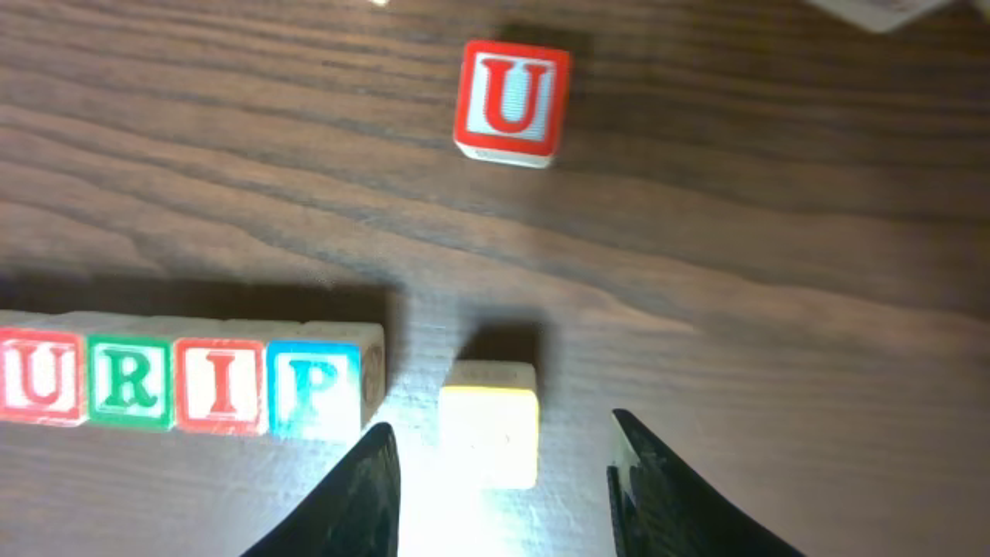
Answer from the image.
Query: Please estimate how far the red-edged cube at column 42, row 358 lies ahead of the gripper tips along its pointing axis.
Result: 62 mm
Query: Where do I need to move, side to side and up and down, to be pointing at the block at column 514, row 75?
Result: right 7 mm, up 64 mm
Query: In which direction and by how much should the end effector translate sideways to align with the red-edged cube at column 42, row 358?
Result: left 144 mm
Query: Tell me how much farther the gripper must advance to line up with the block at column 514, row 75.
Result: 82 mm
